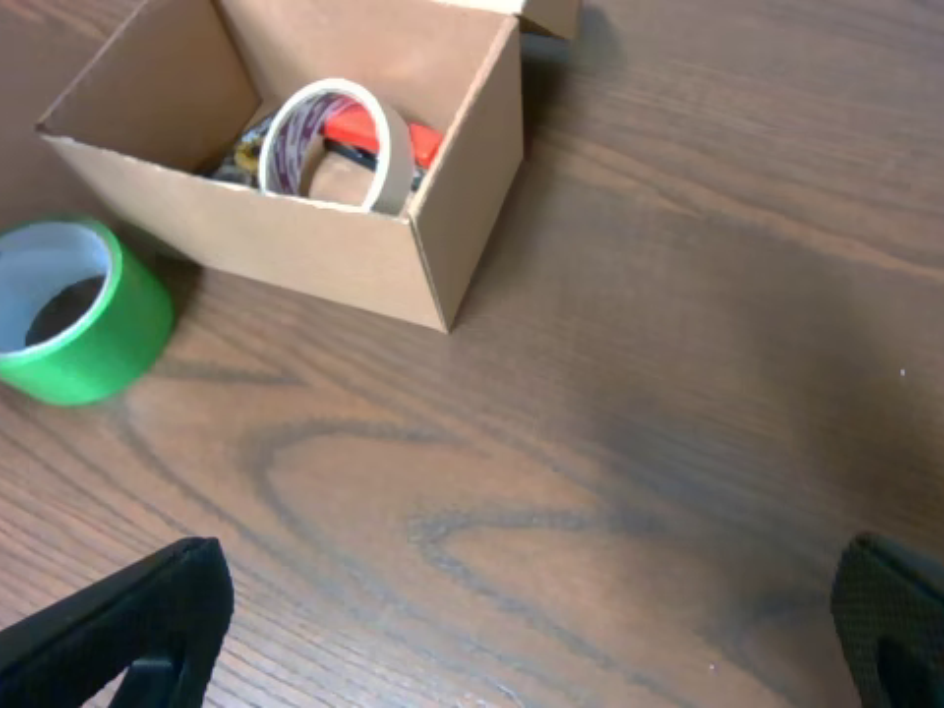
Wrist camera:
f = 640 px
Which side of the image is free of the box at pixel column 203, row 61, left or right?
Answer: Right
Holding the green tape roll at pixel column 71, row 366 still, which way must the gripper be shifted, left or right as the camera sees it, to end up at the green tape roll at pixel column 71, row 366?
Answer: Left
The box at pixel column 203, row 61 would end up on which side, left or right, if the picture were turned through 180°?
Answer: Right
